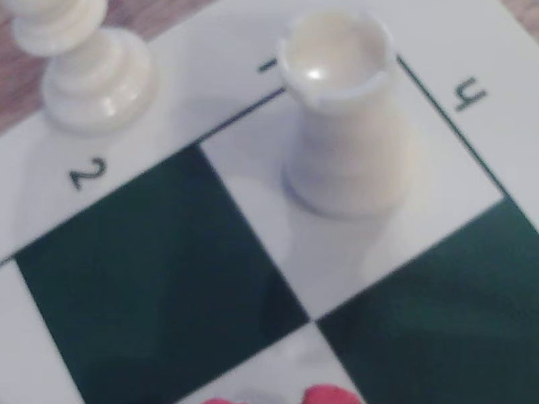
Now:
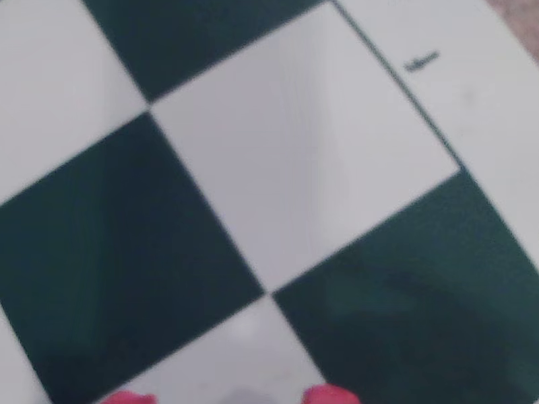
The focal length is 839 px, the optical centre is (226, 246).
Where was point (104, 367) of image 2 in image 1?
out of view
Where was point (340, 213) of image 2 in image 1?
out of view
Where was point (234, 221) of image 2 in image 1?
out of view
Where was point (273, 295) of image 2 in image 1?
out of view
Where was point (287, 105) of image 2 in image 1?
out of view
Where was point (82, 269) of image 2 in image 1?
out of view
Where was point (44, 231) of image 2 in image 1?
out of view
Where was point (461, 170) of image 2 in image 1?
out of view
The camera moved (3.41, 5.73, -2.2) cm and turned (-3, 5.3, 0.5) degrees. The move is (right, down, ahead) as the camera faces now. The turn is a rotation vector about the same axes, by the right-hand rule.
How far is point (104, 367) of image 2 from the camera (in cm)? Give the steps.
In image 1: out of view, so can't triangulate
Estimated depth ~ 12.5 cm
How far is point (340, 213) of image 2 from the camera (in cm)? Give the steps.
In image 1: out of view, so can't triangulate
Estimated depth ~ 12.8 cm
